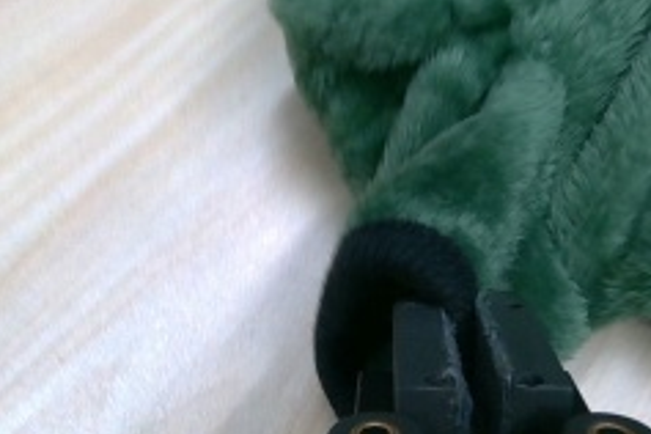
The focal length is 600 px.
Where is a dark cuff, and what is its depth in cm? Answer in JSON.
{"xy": [396, 262], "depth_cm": 9.3}
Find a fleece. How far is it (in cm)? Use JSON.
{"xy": [635, 144], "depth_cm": 10.9}
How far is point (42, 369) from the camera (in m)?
0.119
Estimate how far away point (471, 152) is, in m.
0.099
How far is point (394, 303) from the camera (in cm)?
9.6
